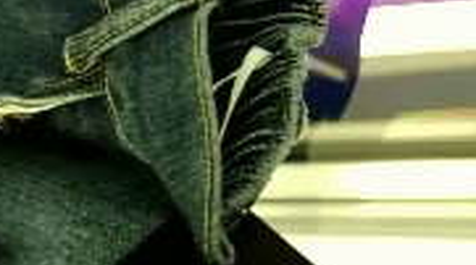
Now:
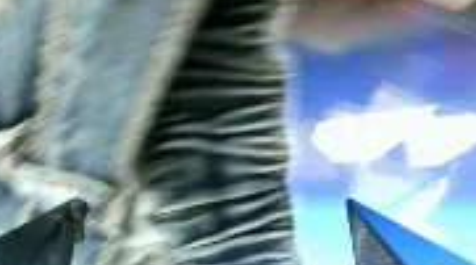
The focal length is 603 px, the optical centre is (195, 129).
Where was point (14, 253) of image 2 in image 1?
on the gripper
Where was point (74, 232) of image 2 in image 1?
on the gripper
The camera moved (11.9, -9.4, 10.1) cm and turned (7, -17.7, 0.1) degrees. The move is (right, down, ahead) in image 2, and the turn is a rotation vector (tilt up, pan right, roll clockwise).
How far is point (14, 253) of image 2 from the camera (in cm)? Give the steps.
In image 1: it moves with the camera, so can't triangulate
Estimated depth: about 12.7 cm
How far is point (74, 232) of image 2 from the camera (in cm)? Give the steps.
In image 1: it moves with the camera, so can't triangulate
Estimated depth: about 16.1 cm
